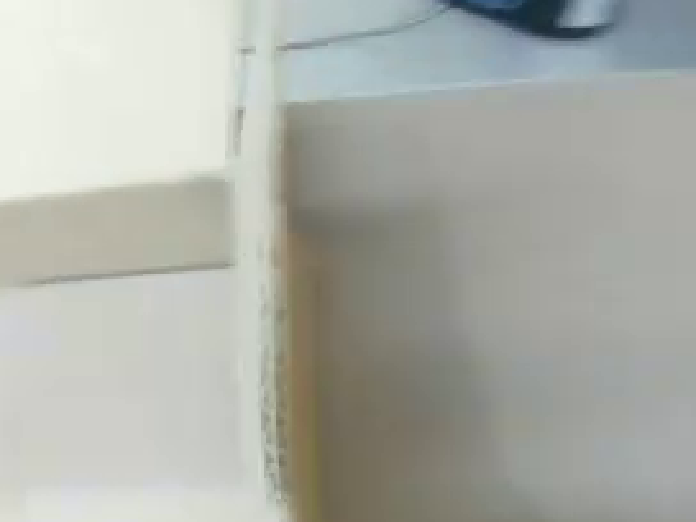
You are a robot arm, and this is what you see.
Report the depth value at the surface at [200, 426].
36.0 cm.

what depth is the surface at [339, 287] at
36.6 cm.

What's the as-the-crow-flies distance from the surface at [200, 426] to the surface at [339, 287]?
7.7 cm.

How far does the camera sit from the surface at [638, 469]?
32.8 cm.

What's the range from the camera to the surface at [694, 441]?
32.7 cm.

